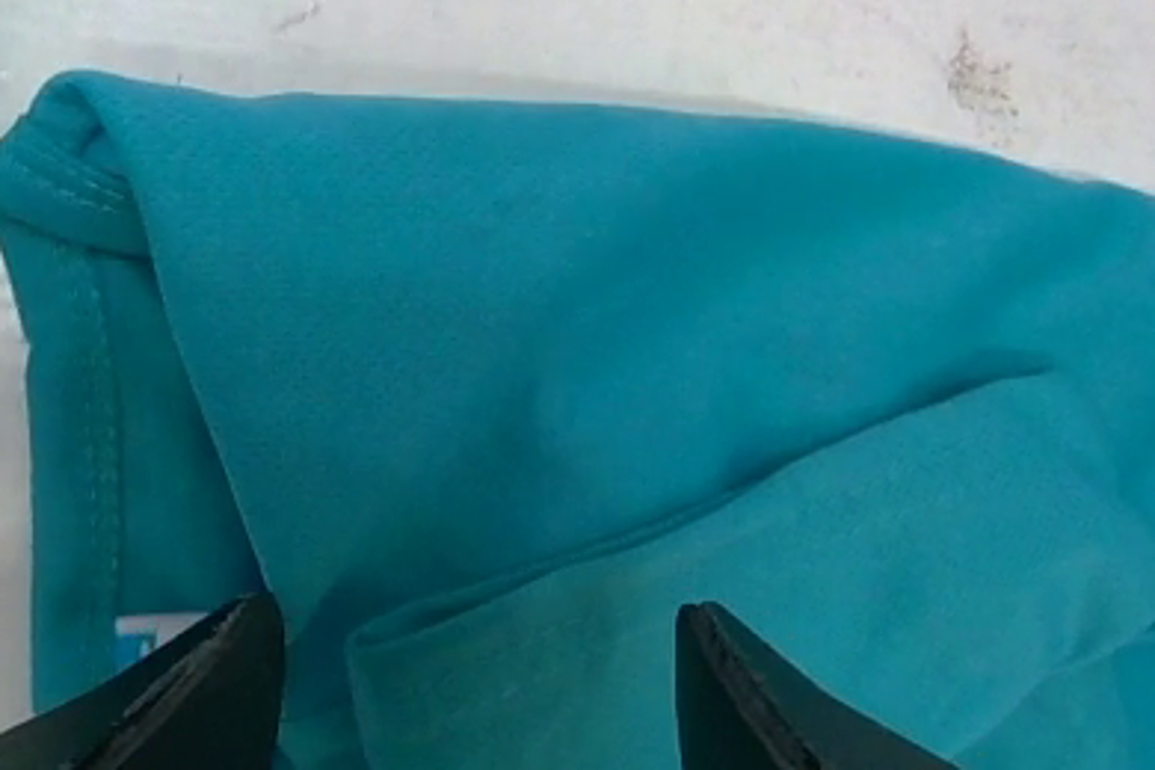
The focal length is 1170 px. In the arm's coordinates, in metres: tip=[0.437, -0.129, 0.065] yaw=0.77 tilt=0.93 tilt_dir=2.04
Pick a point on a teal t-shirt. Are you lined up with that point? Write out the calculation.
Teal t-shirt: pixel (1082, 472)
Spot straight below the gripper: (425, 600)
Gap right in the picture ≈ 0.125 m
Gap up in the picture ≈ 0.020 m
Picture right, in the arm's axes = (cos(yaw), sin(yaw)) = (cos(0.77), sin(0.77)) = (0.718, 0.696)
Picture up, in the arm's axes = (-sin(yaw), cos(yaw)) = (-0.696, 0.718)
Move = gap right × picture right + gap up × picture up = 0.125 × (0.718, 0.696) + 0.020 × (-0.696, 0.718) = (0.076, 0.101) m
New position = tip + move = (0.437, -0.129) + (0.076, 0.101) = (0.513, -0.028) m
Length of the move = √(0.076² + 0.101²) = 0.126 m
Lined up (within 0.02 m)? 0.126 ≥ 0.02, so no
